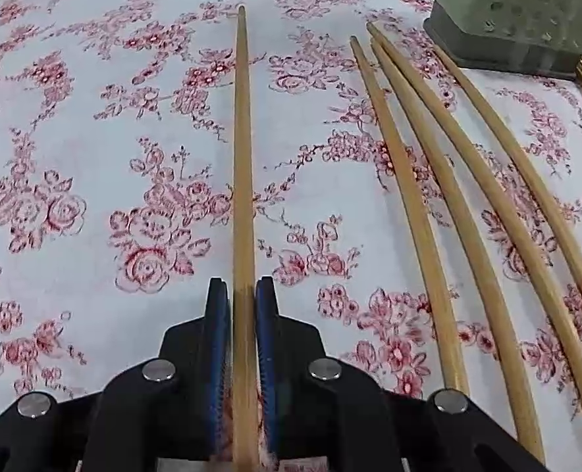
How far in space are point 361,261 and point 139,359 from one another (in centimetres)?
8.2

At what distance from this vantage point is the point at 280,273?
13.9 centimetres

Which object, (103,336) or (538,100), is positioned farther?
(538,100)

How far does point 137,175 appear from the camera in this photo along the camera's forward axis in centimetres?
15.5

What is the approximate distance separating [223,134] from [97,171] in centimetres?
5.7

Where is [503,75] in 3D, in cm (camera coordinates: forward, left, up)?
(22.7, -14.4, 10.0)

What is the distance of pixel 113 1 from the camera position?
0.763 ft

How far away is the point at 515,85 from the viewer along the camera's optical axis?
0.223 m

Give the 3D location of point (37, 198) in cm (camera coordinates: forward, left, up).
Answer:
(14.3, 10.4, 1.3)

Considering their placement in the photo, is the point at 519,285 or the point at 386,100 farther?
the point at 386,100

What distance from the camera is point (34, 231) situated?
135 mm

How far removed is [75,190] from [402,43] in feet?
0.688

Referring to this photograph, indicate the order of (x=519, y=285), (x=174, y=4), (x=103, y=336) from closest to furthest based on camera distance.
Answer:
(x=103, y=336) < (x=519, y=285) < (x=174, y=4)

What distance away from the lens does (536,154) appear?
0.611ft

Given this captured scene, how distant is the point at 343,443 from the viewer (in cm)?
6.5

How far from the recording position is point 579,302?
141mm

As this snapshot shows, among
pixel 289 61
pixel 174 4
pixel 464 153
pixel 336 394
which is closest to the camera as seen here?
pixel 336 394

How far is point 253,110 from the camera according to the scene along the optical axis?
7.18 inches

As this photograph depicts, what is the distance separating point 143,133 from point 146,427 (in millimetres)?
137

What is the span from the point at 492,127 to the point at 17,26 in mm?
321

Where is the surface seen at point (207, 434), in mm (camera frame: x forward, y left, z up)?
(69, 14, -38)

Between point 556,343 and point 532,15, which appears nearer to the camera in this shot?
point 556,343

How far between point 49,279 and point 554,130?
26.7 cm
